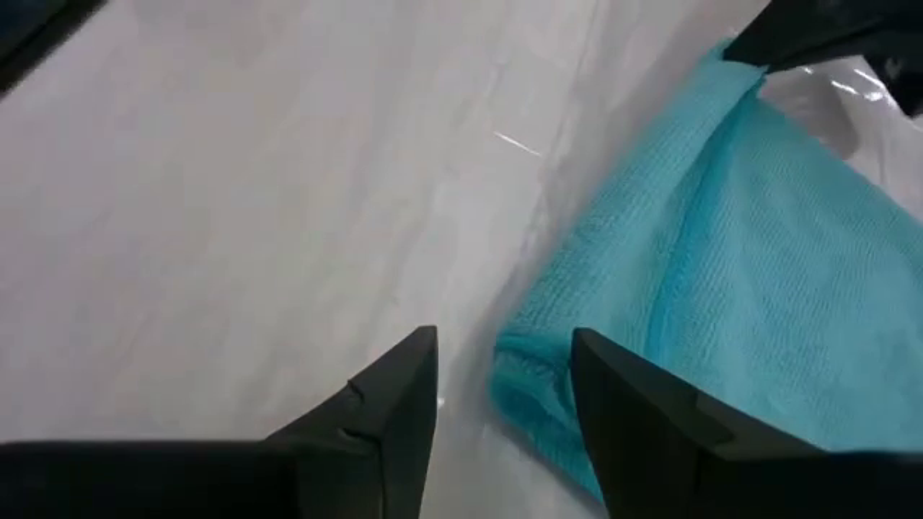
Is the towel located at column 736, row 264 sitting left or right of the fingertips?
right
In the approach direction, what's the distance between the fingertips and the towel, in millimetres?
78
